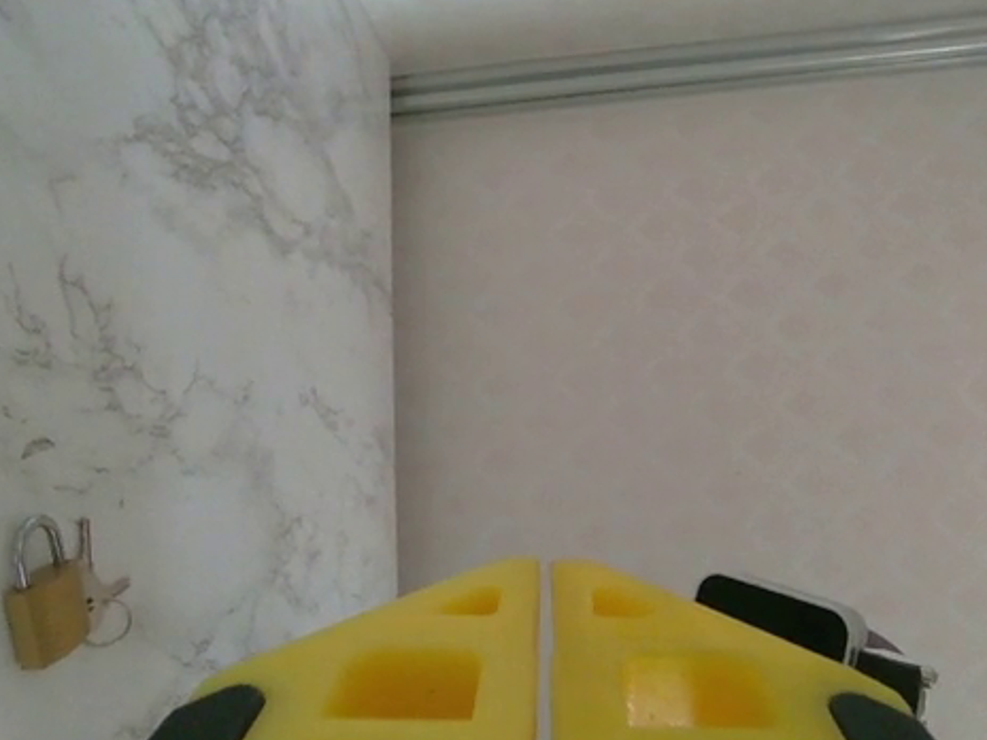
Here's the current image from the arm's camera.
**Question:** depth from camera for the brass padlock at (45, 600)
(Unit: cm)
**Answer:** 24.3 centimeters.

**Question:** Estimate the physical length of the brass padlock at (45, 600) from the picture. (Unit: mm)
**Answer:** 43 millimeters.

